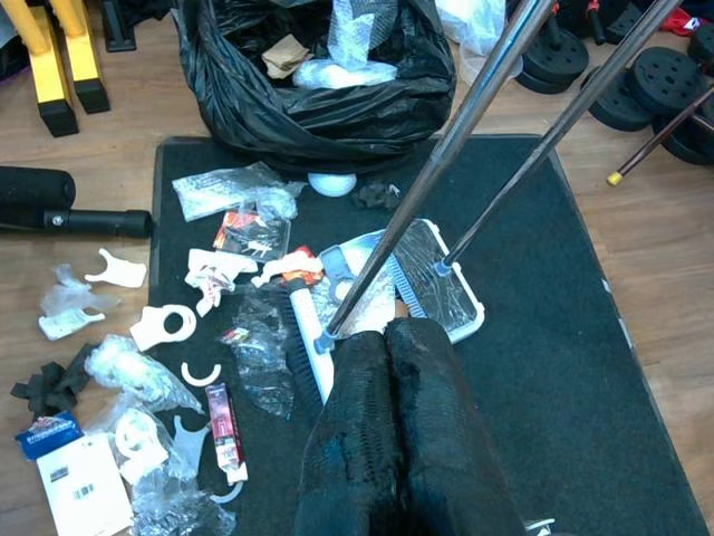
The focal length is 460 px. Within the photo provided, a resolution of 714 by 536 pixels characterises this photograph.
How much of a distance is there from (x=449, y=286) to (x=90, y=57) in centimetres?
83.4

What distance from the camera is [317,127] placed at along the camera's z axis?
760mm

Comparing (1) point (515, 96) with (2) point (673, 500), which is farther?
(1) point (515, 96)

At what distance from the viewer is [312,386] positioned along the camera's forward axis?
2.370 ft

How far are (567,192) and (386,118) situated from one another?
0.45 meters

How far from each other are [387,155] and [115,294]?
0.54 metres

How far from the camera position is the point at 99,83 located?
87.8cm

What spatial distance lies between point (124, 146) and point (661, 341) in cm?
110.3

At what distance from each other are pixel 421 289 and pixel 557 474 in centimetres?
36.6

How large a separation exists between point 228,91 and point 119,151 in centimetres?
31.1

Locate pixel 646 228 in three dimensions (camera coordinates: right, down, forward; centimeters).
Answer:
(62.4, -8.0, 97.1)

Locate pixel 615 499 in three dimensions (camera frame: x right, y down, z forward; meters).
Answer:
(0.409, 0.374, 0.713)

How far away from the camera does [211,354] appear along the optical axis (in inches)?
28.34

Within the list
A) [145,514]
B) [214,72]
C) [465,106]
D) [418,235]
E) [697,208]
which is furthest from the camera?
[697,208]

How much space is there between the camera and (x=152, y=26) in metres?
1.03

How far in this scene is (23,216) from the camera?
2.197 ft

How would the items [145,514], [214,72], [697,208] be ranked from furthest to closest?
[697,208] > [214,72] > [145,514]

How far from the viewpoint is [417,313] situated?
73.8 cm

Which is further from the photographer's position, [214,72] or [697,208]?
[697,208]

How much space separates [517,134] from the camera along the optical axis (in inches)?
40.19

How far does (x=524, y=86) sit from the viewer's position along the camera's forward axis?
3.598 ft

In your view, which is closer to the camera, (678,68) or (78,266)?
(78,266)

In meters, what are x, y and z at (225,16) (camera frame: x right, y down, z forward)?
(-0.222, -0.416, 0.752)
